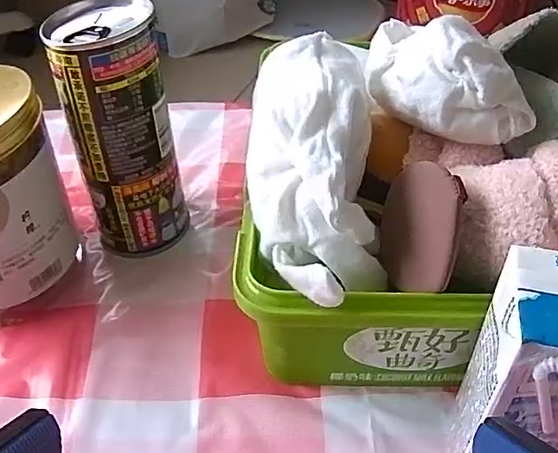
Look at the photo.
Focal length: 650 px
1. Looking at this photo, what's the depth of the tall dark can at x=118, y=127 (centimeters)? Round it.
29
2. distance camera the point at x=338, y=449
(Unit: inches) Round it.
10
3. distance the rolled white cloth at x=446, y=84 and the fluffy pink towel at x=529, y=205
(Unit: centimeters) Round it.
5
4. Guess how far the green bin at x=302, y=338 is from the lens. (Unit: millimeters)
252
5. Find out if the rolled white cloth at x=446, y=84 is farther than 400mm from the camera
no
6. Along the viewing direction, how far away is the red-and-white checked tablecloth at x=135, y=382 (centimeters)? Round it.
28
